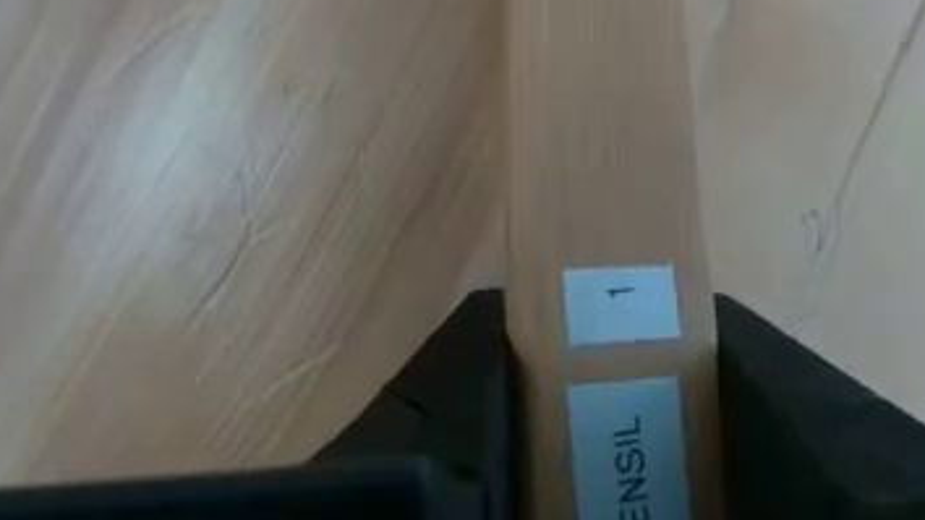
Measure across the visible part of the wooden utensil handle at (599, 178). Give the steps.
True size ≈ 2.0 cm
Opposite edges: (507, 185), (697, 172)
Apparent size = sqrt((697 - 507)^2 + (185 - 172)^2) = 190 px
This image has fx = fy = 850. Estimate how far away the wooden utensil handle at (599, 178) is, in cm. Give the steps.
Depth = focal length * true size / apparent size = 850 * 2.0 / 190 = 8.9 cm
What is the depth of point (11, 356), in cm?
10.1
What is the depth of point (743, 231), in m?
0.115
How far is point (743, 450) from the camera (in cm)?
8.2
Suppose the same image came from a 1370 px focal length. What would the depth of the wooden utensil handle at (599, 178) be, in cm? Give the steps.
Depth = focal length * true size / apparent size = 1370 * 2.0 / 190 = 14.4 cm
